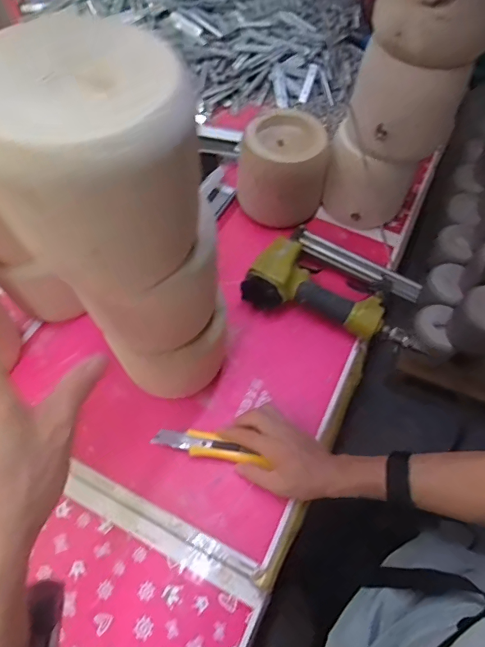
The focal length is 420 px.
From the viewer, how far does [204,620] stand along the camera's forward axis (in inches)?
16.82

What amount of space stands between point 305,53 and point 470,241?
2.432 ft

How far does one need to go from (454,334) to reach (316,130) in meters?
0.671

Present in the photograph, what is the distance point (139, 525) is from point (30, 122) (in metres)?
0.418

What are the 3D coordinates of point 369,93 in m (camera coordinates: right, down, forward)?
(0.165, -0.299, 0.552)

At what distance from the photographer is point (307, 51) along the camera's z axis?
35.31 inches

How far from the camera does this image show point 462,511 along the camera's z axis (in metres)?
0.413

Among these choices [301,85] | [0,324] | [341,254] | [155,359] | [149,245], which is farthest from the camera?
[301,85]

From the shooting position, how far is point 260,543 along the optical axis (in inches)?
18.29

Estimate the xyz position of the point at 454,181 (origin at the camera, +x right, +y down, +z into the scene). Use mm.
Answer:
(735, -489, 1457)

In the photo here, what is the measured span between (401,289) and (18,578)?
0.572 meters

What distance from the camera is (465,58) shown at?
17.31 inches

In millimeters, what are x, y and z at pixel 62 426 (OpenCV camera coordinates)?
(-106, 61, 249)

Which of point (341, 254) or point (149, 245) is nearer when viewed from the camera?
point (149, 245)

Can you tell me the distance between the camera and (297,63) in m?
0.882

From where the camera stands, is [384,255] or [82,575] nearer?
[82,575]

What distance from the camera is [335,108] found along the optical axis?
868 mm

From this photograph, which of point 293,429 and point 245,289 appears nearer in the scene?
point 293,429

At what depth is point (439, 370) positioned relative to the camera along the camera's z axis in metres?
1.192

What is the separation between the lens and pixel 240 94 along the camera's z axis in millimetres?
895

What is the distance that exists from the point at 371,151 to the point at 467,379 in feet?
2.735

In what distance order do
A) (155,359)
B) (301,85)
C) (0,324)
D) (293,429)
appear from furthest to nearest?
1. (301,85)
2. (0,324)
3. (293,429)
4. (155,359)

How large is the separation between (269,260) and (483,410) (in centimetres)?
82.5
